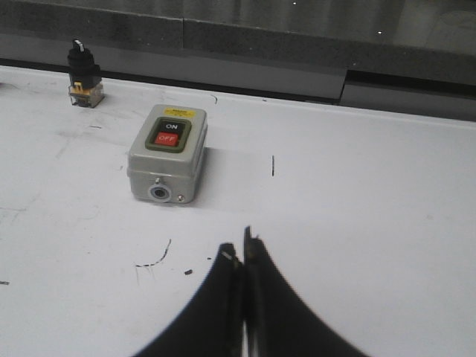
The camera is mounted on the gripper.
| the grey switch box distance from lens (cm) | 31.4 |
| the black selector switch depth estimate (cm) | 43.6 |
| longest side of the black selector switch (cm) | 7.1 |
